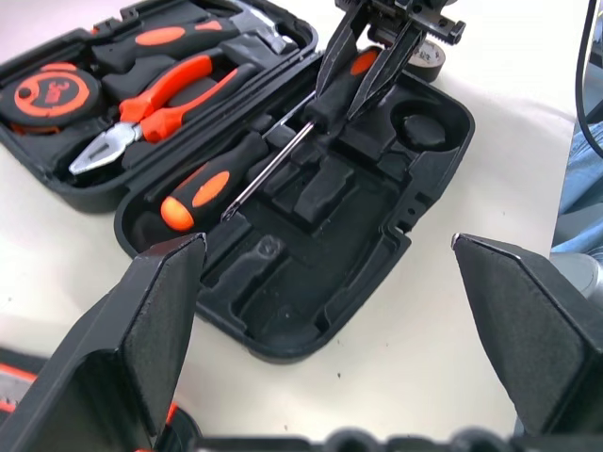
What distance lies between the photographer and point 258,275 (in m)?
0.20

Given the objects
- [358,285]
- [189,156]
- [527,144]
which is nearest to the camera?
[358,285]

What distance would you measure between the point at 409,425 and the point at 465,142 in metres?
0.19

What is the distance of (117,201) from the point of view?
223 millimetres

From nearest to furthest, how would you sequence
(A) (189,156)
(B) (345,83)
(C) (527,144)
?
(A) (189,156) → (B) (345,83) → (C) (527,144)

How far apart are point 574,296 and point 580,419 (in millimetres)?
20

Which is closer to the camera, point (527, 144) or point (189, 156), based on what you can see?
point (189, 156)

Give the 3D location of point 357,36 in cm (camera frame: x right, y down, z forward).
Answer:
(4.0, -13.7, 26.6)

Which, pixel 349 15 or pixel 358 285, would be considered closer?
pixel 358 285

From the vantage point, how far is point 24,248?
21.9cm

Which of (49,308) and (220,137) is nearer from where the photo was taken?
(49,308)

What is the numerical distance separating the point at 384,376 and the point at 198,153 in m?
0.17

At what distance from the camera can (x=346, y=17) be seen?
0.25 meters

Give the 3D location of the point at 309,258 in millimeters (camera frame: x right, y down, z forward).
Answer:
(5, 19, 220)

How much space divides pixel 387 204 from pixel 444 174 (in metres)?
0.04

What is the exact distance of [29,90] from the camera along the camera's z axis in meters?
0.24

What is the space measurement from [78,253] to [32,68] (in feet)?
0.47

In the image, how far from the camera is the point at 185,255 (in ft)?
0.28

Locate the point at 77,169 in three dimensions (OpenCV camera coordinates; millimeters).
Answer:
(-133, -33, 219)

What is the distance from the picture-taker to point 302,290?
209 millimetres

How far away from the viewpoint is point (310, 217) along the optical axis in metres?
0.23

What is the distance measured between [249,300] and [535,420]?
148mm

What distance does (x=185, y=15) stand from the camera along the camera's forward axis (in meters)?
0.32
